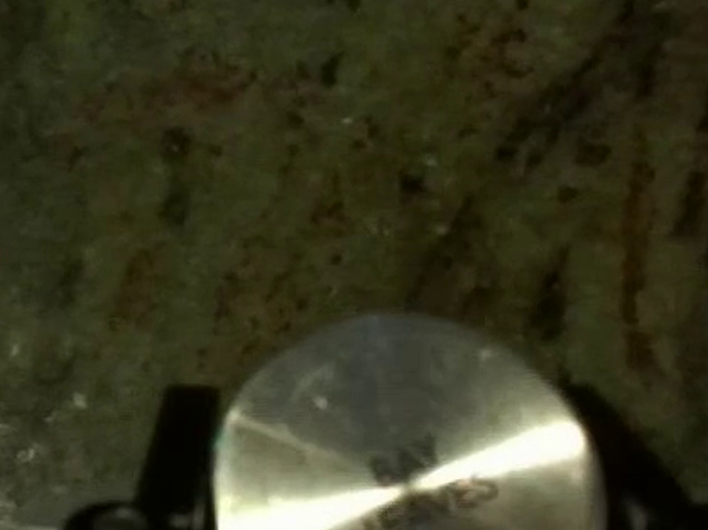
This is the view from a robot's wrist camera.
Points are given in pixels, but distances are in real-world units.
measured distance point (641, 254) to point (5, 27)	179 mm
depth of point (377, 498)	142 mm
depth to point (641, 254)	338 mm
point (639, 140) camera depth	350 mm
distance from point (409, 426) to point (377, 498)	10 mm
